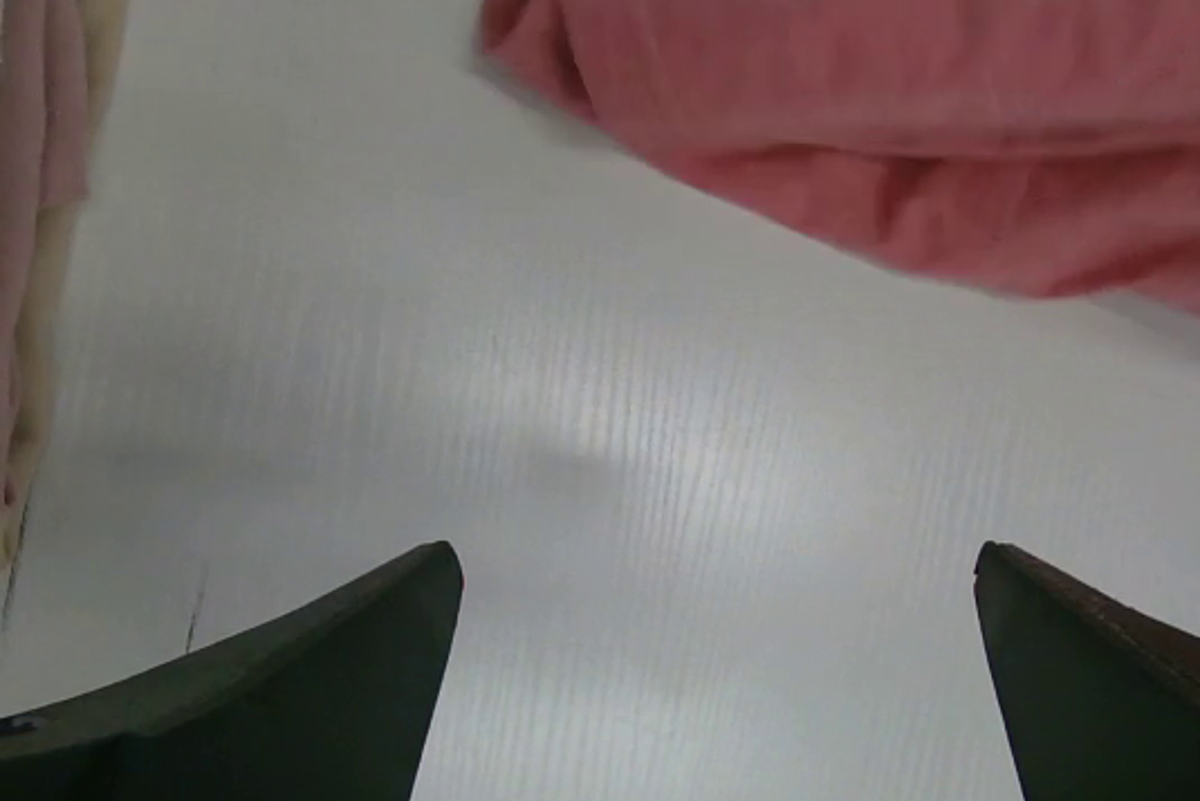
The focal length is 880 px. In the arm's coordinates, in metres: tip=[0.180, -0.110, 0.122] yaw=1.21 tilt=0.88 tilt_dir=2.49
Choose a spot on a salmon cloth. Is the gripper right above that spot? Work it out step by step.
Salmon cloth: pixel (1010, 115)
Spot straight below the gripper: (585, 502)
Error right in the picture ≈ 0.112 m
Error up in the picture ≈ 0.108 m
Picture right, in the arm's axes = (cos(yaw), sin(yaw)) = (cos(1.21), sin(1.21)) = (0.353, 0.936)
Picture up, in the arm's axes = (-sin(yaw), cos(yaw)) = (-0.936, 0.353)
Move = error right · picture right + error up · picture up = 0.112 · (0.353, 0.936) + 0.108 · (-0.936, 0.353) = (-0.062, 0.143) m
Goal = tip + move = (0.180, -0.110) + (-0.062, 0.143) = (0.118, 0.033) m
Length of the move = √((-0.062)² + 0.143²) = 0.156 m
Lined up (within 0.02 m)? 0.156 ≥ 0.02, so no
